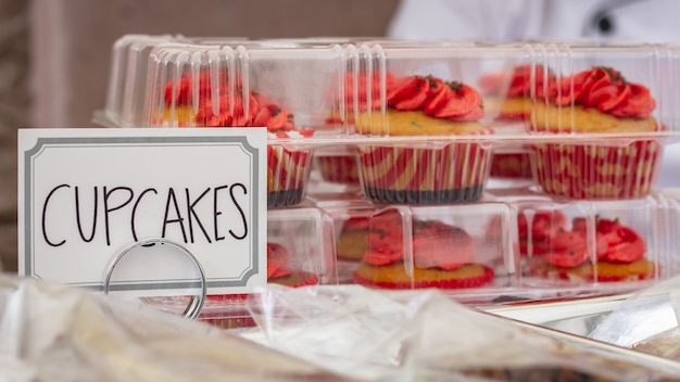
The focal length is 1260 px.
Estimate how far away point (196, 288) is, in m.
0.589
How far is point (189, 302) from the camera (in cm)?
59.5
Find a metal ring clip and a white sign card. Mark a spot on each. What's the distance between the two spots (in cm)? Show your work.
Metal ring clip: at (194, 298), depth ≈ 59.1 cm
White sign card: at (142, 204), depth ≈ 58.0 cm
Difference in the image plane ≈ 5.0 cm
Depth difference = 59.1 - 58.0 = 1.1 cm
Total distance = √(difference in the image plane² + depth difference²) = √(5.0² + 1.1²) = 5.1 cm
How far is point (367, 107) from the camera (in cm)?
67.5
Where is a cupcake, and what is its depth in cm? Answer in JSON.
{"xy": [243, 115], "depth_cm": 64.5}
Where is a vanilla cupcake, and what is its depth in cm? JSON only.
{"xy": [425, 160], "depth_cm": 69.9}
